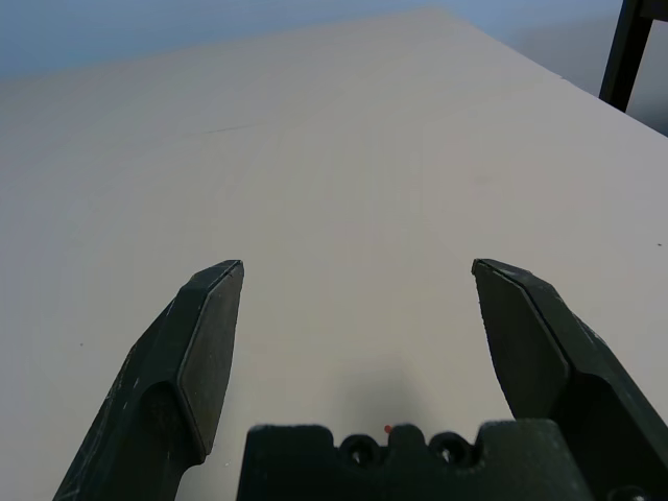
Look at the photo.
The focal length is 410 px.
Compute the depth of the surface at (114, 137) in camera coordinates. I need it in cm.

49.3 centimeters

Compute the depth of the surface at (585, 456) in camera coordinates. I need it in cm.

7.8 centimeters

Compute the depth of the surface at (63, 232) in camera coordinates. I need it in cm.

31.7 centimeters

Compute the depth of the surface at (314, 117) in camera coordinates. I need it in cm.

43.5 centimeters

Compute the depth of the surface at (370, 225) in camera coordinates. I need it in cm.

25.6 centimeters

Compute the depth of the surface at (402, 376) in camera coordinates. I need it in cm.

16.4 centimeters

